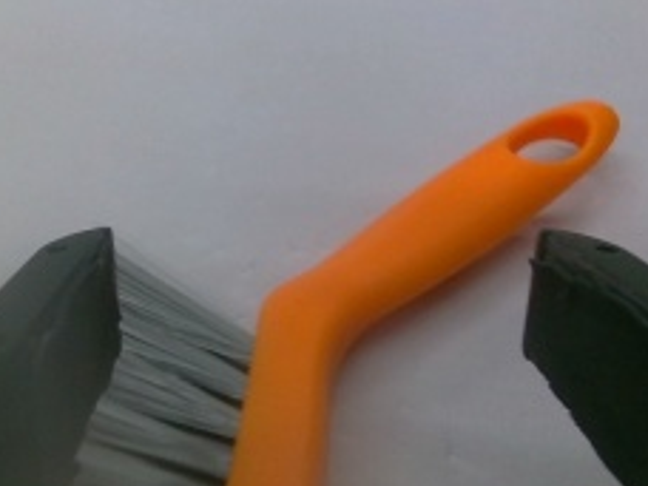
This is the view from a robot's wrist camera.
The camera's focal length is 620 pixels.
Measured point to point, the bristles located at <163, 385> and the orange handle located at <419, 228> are 0.069 metres apart.
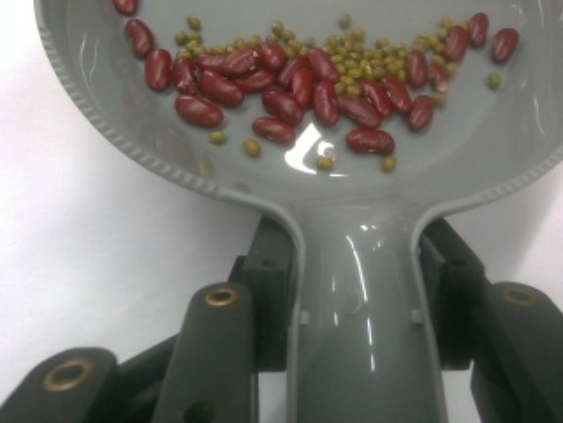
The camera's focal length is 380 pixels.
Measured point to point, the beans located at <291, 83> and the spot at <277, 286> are 0.111 metres apart.
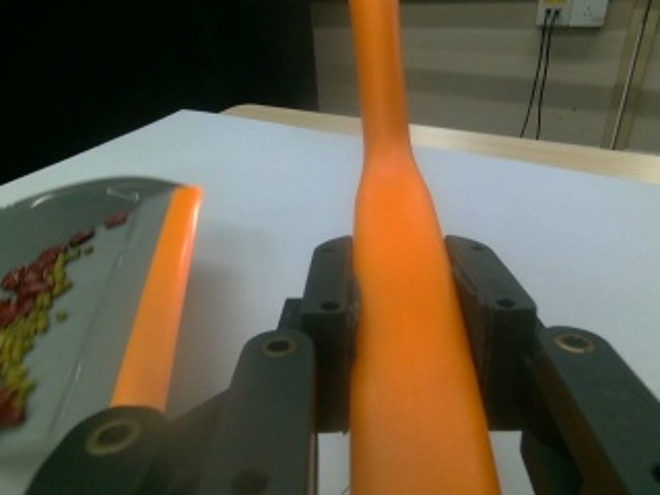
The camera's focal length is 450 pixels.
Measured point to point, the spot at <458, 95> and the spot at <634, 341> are 1.350 metres apart.
